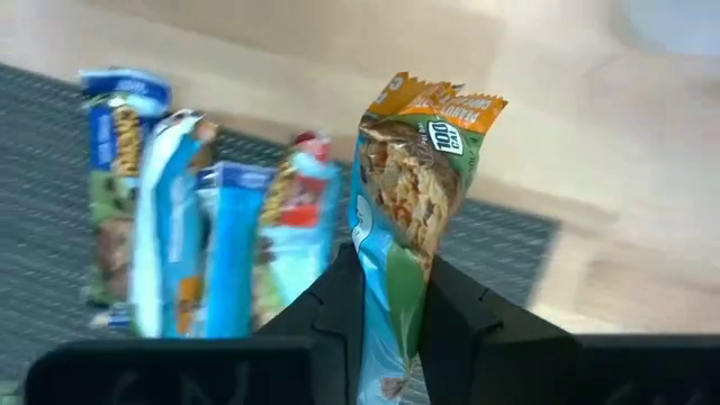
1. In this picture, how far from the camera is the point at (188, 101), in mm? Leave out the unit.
194
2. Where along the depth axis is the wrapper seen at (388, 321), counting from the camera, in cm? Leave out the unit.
7.8
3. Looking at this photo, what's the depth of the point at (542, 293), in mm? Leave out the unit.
193
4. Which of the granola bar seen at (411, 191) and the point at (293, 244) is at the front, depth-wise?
granola bar seen at (411, 191)
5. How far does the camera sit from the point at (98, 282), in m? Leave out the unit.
0.183
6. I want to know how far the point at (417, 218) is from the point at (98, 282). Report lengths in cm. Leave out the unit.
18.3
